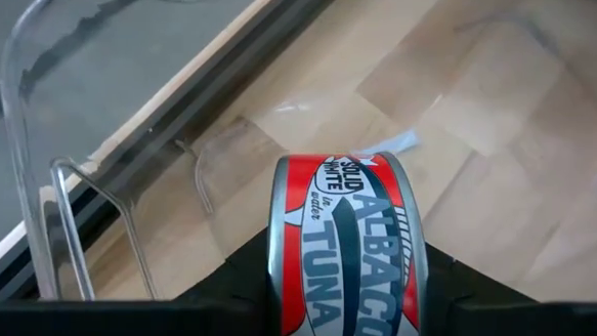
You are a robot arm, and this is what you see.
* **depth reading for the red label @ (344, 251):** 69mm.
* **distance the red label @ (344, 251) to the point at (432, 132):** 138mm.
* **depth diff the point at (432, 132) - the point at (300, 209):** 110mm.
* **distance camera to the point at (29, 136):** 192mm.
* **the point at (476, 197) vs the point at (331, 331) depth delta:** 108mm.
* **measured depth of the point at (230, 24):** 192mm.
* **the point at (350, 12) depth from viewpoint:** 210mm.
